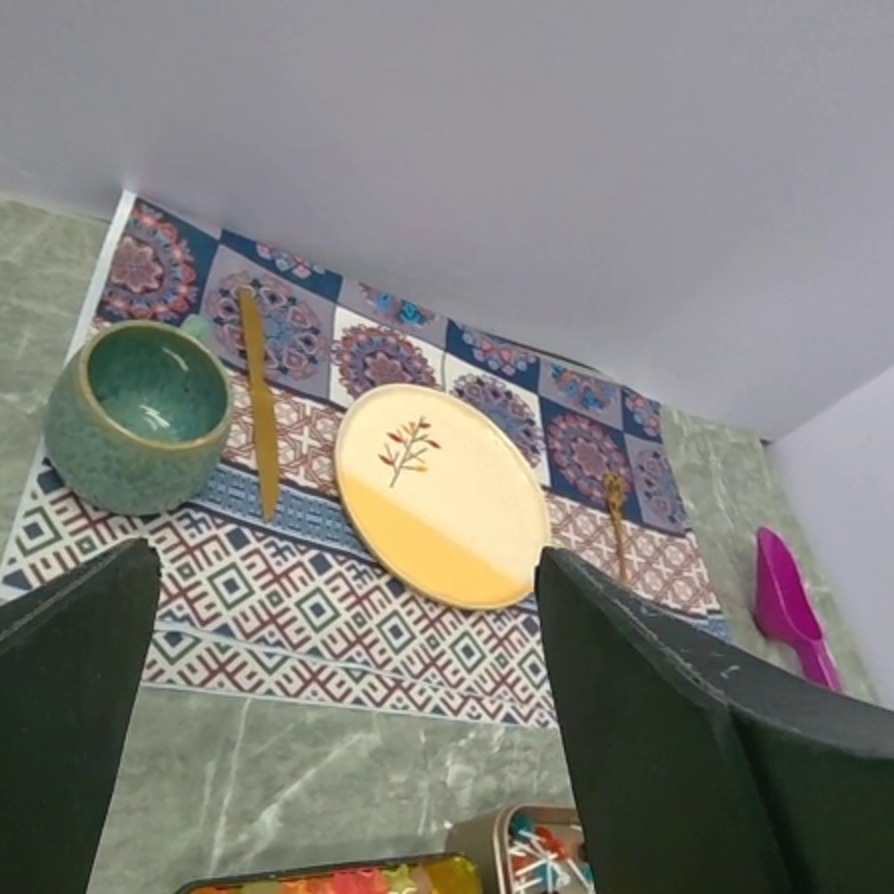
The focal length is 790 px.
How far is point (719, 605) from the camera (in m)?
0.76
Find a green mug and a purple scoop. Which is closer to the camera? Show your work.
Green mug: pixel (143, 399), depth ≈ 52.6 cm
Purple scoop: pixel (787, 619), depth ≈ 75.3 cm
Compare the depths: 52.6 < 75.3
Answer: green mug
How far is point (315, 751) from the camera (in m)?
0.47
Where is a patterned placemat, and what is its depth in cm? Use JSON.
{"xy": [281, 609], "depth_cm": 51.2}
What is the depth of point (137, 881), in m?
0.39
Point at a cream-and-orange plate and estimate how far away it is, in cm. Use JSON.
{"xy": [441, 493], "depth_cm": 63.7}
